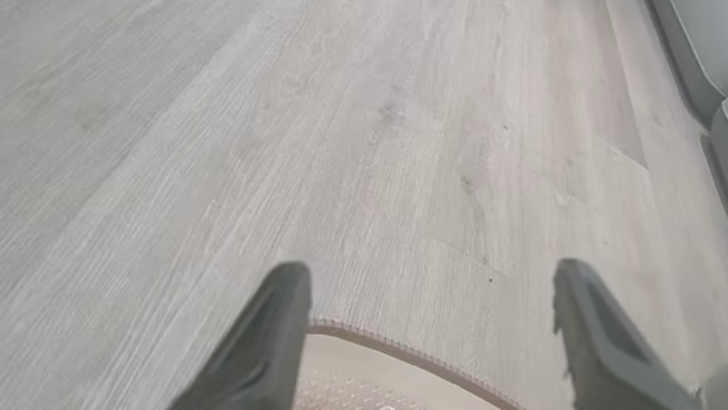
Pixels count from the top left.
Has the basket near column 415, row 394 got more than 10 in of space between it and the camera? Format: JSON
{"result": true}
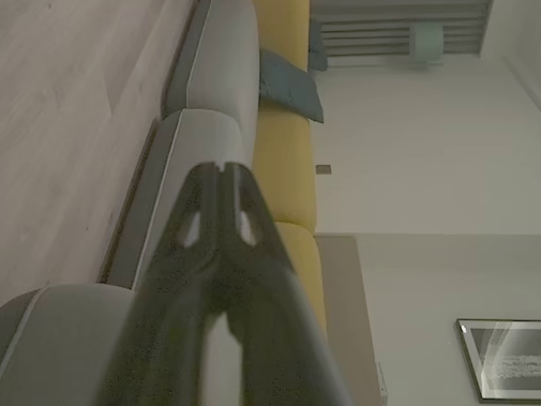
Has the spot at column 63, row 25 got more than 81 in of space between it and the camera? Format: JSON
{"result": false}
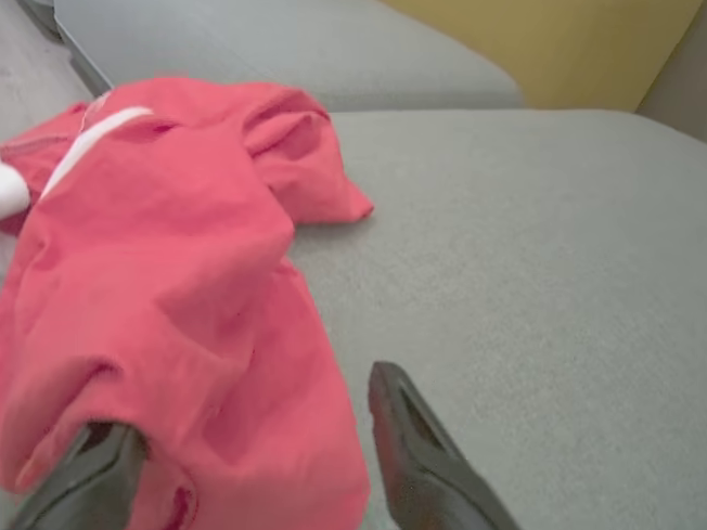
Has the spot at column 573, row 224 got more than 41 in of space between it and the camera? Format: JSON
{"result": false}
